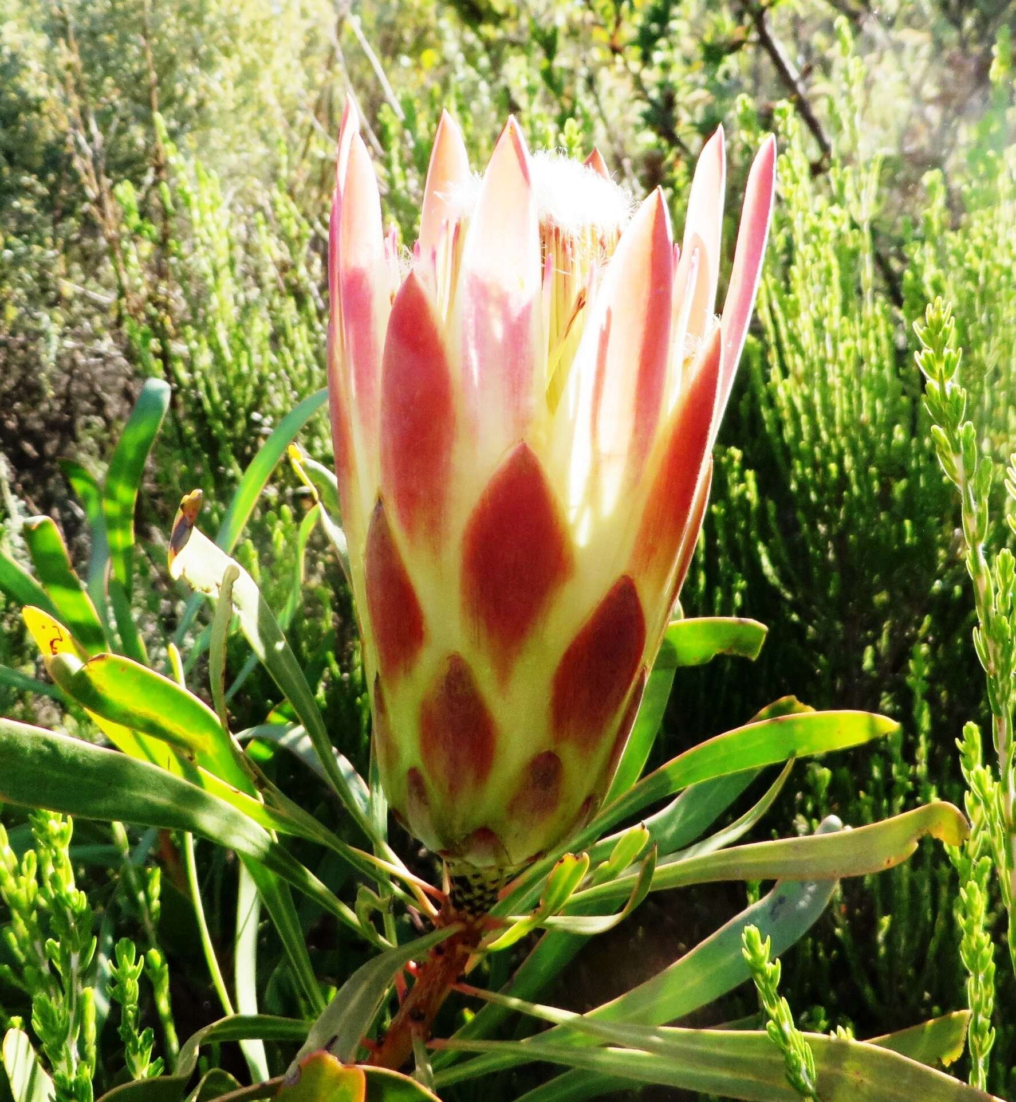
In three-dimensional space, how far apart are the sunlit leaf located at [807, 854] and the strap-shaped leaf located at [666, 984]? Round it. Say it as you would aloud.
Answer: Three centimetres.
